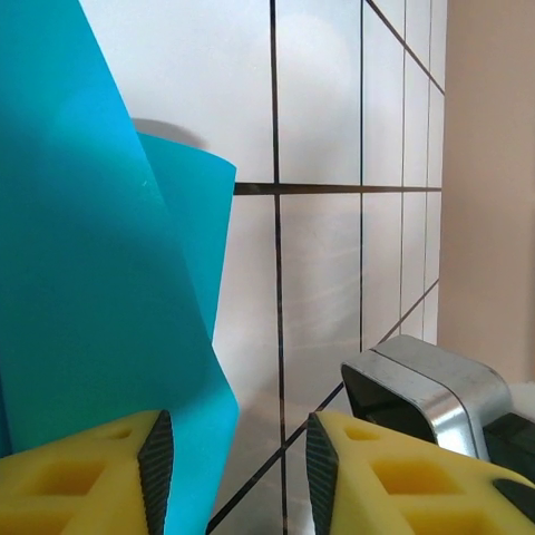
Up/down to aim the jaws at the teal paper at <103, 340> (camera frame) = up
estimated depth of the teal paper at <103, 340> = 0.083m
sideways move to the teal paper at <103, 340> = left: 0.026m
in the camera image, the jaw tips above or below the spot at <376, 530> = above
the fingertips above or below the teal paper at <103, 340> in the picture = below
